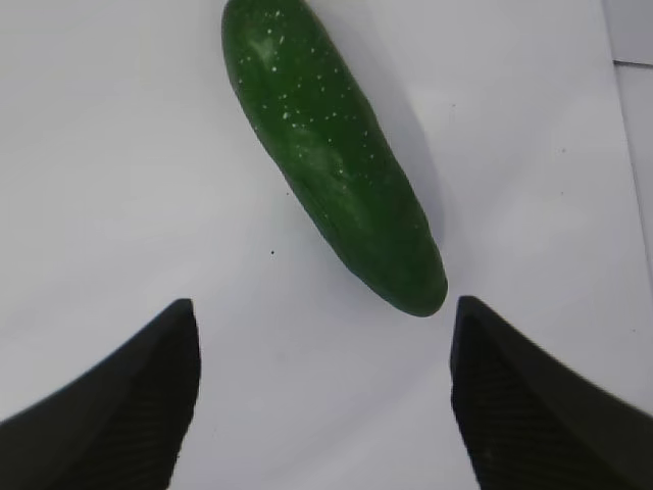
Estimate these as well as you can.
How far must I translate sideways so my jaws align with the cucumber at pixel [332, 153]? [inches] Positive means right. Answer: 0.2
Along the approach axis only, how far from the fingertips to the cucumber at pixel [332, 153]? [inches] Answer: 4.2
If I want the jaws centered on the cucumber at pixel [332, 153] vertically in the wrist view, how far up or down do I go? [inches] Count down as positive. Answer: -0.5
